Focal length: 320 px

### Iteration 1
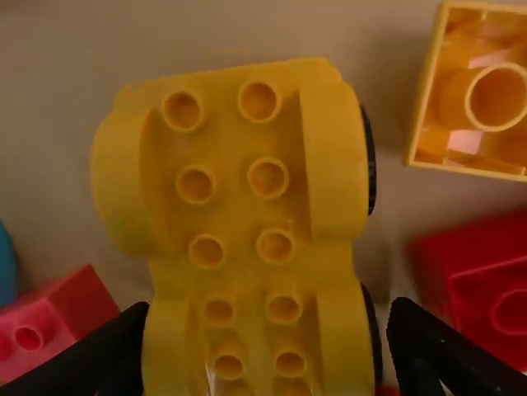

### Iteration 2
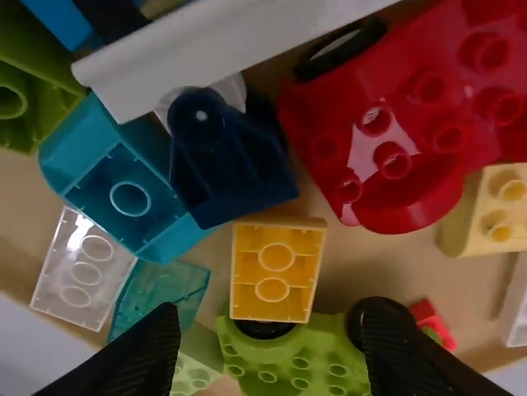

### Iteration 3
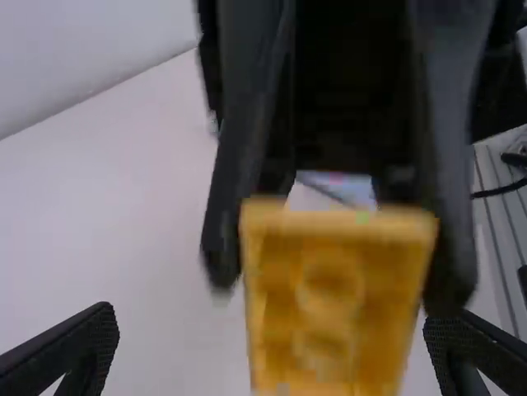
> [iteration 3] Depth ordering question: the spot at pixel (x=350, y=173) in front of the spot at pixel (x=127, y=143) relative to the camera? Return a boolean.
True
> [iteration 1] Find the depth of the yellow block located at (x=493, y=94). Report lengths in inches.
Approx. 2.7 inches
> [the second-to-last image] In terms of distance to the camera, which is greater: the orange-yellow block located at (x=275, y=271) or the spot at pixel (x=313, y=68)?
The orange-yellow block located at (x=275, y=271)
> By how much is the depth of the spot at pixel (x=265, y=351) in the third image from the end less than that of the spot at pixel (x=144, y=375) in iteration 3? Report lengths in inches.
7.4 inches
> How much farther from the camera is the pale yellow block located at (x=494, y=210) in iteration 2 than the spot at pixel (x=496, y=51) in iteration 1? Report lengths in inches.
1.5 inches
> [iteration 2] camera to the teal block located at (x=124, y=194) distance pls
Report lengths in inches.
Approx. 4.0 inches
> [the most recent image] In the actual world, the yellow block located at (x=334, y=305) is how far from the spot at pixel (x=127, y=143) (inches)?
Approx. 17.7 inches
